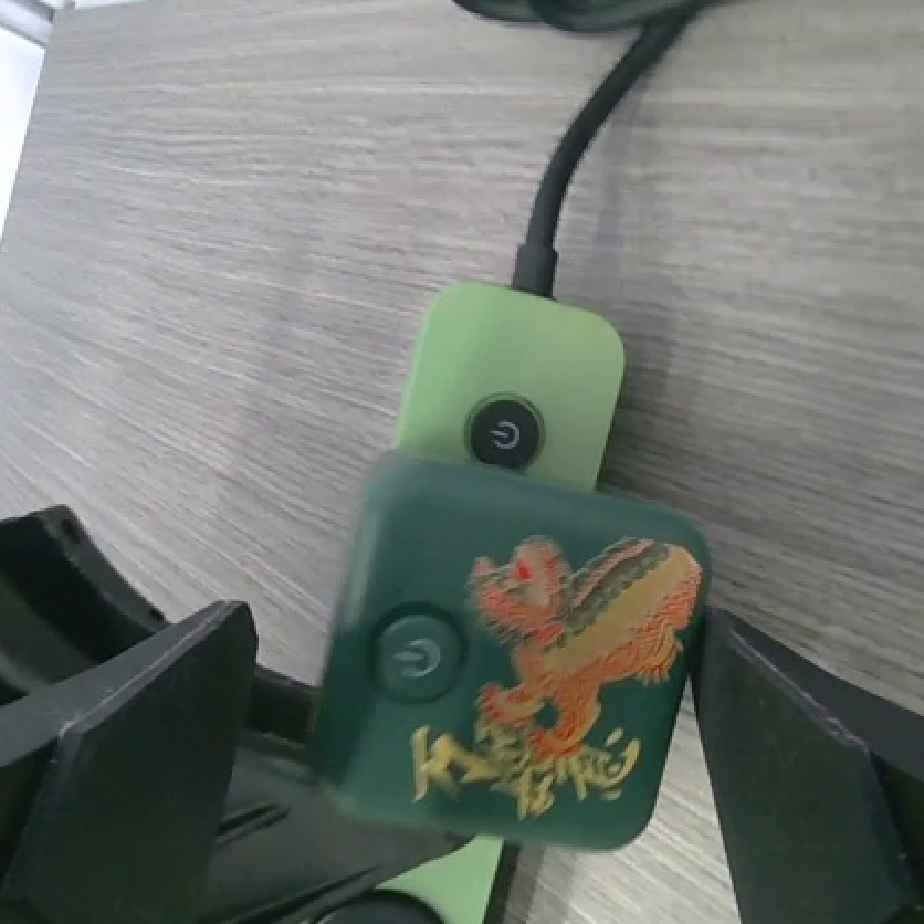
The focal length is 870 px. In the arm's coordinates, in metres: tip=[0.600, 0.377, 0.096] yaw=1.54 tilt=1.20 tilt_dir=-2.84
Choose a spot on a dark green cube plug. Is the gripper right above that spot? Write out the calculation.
Dark green cube plug: at (518, 615)
Where the gripper would land: (468, 620)
Gap right in the image: about 0.018 m
Gap up in the image: about 0.000 m
Image right, in the arm's axes = (cos(yaw), sin(yaw)) = (cos(1.54), sin(1.54)) = (0.031, 1.000)
Image up, in the arm's axes = (-sin(yaw), cos(yaw)) = (-1.000, 0.031)
Move = gap right * image right + gap up * image up = 0.018 * (0.031, 1.000) + 0.000 * (-1.000, 0.031) = (0.001, 0.018) m
Goal = tip + move = (0.600, 0.377) + (0.001, 0.018) = (0.601, 0.395) m
Length of the move = sqrt(0.001^2 + 0.018^2) = 0.018 m
Lined up (within 0.02 m)? 0.018 < 0.02, so yes
